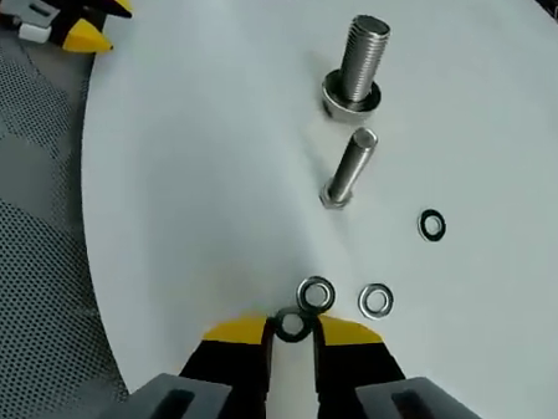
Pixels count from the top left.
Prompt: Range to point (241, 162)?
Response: ~15.0 cm

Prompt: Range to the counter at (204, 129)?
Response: ~15.7 cm

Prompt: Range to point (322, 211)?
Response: ~14.1 cm

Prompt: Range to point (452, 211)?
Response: ~13.8 cm

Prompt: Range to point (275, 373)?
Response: ~11.7 cm

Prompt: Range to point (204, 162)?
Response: ~15.1 cm

